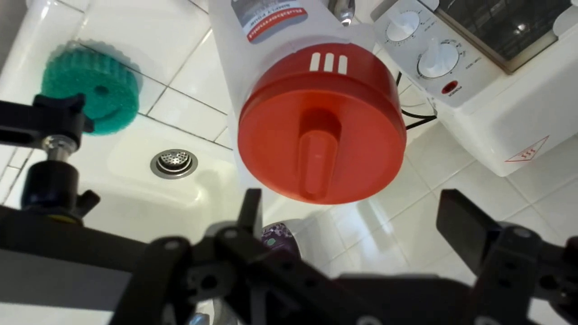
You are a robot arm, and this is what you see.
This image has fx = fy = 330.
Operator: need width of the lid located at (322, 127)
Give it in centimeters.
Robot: 11.2 cm
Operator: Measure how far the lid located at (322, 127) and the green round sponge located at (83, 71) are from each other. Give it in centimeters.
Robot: 29.2 cm
